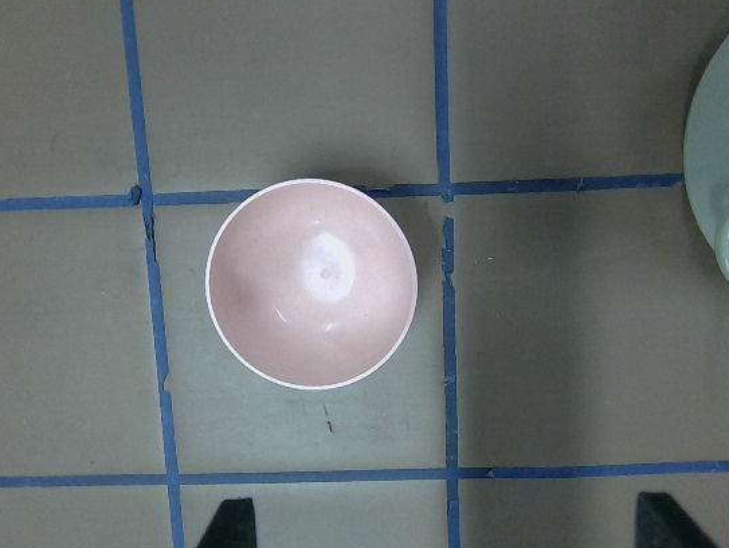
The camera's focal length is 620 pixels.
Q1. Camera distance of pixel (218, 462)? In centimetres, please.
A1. About 53 centimetres

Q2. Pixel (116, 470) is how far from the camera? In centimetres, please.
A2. About 54 centimetres

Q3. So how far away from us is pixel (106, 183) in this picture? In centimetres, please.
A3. About 51 centimetres

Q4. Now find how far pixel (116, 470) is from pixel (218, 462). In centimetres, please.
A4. About 9 centimetres

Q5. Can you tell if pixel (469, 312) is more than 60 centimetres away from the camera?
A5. No

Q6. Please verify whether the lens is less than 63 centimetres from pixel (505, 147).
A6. Yes

